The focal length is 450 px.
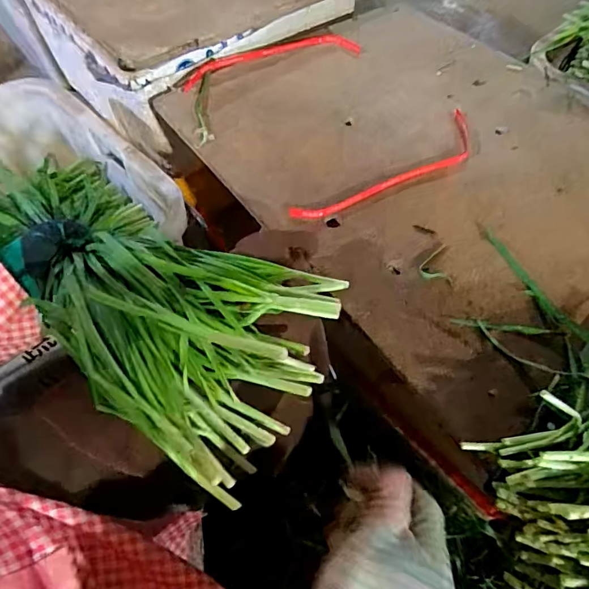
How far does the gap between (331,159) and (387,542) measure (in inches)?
18.82

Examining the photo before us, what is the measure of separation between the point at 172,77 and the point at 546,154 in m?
0.57

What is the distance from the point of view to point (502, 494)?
0.36m

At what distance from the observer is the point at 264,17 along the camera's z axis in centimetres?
71.5

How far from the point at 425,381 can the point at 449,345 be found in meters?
0.05

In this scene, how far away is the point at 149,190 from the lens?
620 millimetres

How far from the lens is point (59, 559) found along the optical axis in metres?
0.32

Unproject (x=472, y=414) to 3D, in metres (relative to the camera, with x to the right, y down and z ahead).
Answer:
(0.165, 0.111, 0.417)

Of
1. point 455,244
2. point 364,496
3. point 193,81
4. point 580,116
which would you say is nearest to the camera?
point 364,496

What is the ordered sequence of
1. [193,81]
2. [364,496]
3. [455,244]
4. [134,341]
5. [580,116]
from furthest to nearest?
[193,81], [580,116], [455,244], [134,341], [364,496]

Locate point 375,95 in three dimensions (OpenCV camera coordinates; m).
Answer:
(0.123, -0.302, 0.684)

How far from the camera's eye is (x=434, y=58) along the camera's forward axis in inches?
28.74

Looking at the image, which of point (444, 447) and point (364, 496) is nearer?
point (364, 496)

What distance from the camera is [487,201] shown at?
0.56m

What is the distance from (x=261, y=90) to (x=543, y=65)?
0.44 m

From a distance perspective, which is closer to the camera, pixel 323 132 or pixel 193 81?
pixel 323 132

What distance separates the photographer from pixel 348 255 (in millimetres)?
517

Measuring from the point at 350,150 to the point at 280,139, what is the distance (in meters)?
0.10

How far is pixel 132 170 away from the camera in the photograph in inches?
24.81

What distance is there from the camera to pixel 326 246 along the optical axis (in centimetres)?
52.3

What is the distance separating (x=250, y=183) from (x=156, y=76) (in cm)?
28.0

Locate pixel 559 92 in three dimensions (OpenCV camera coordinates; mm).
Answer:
(398, -304, 676)

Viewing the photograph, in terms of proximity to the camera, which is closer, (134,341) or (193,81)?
(134,341)
